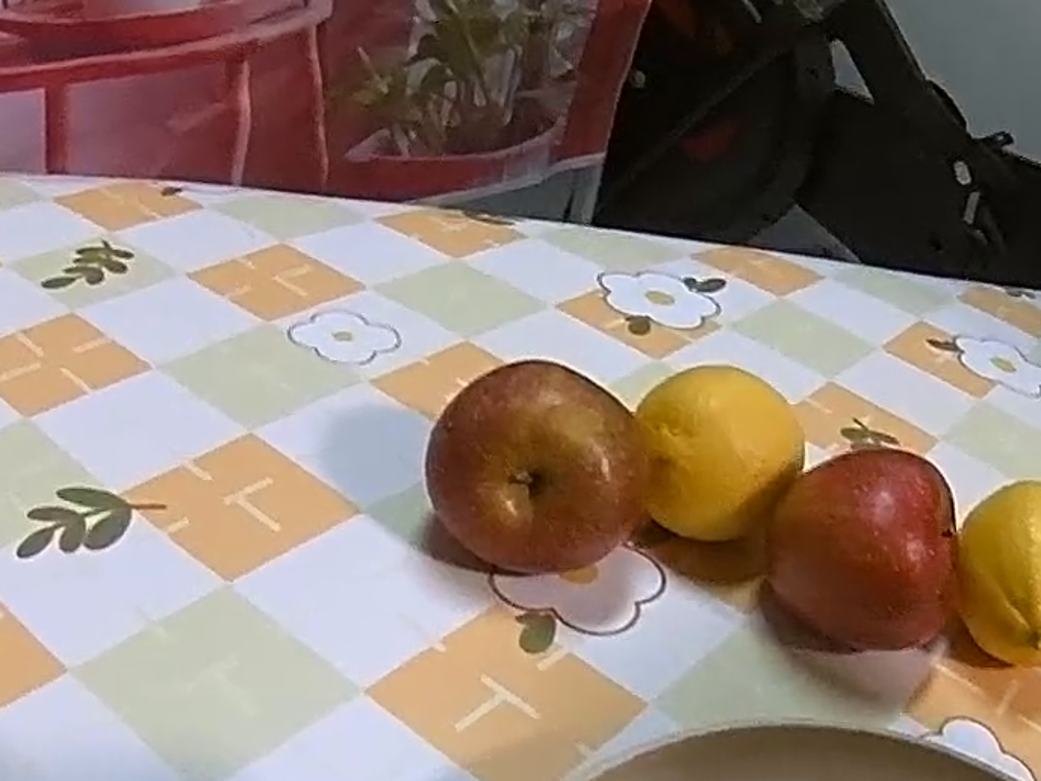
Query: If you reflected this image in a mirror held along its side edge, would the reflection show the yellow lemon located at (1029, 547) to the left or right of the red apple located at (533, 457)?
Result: left
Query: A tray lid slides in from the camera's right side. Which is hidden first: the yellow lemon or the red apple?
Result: the yellow lemon
